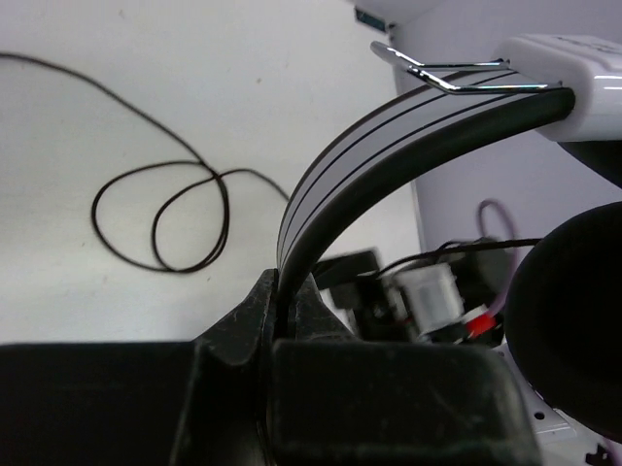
**depth of the surface at <263, 100>
(in millimetres)**
Around 607 mm

**depth of the surface at <257, 404>
(in millimetres)**
Around 59 mm

**depth of the surface at <272, 234>
(in millimetres)**
Around 592 mm

**depth of the surface at <604, 88>
(in millimetres)**
Around 77 mm

**depth of the surface at <483, 89>
(in millimetres)**
Around 90 mm

**depth of the surface at <533, 49>
(in millimetres)**
Around 92 mm

**Is the camera more than 1000 mm away from the surface at <192, 51>?**
No

**What's the as-the-crow-flies distance from the surface at <272, 234> to the surface at <533, 49>? (in millimetres)**
Around 512 mm

